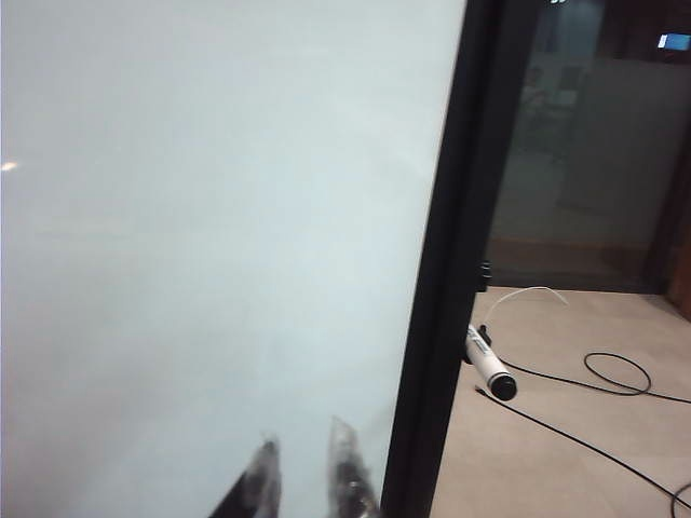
What's the left-right separation from the fingertips to the pen at (x=489, y=365)? Give it in inches. Round it. Answer: Right: 3 inches.
How far in the gripper's pointing direction does the pen at (x=489, y=365) lie beyond the fingertips? Give it in inches. Round it. Answer: 6 inches.
